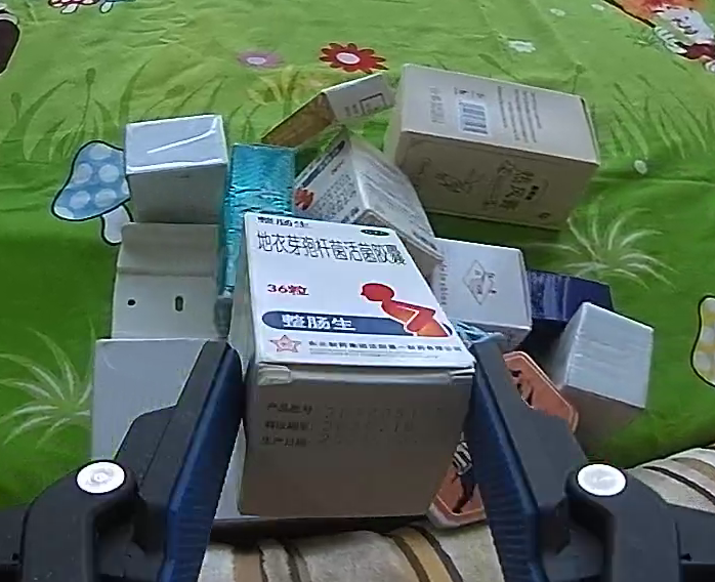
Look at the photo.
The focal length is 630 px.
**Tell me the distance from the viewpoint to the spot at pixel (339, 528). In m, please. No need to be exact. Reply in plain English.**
The camera sees the spot at pixel (339, 528) at a depth of 0.20 meters.

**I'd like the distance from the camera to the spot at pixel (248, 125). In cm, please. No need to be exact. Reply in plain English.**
The range from the camera to the spot at pixel (248, 125) is 32 centimeters.

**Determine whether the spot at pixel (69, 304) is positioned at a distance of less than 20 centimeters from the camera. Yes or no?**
No.

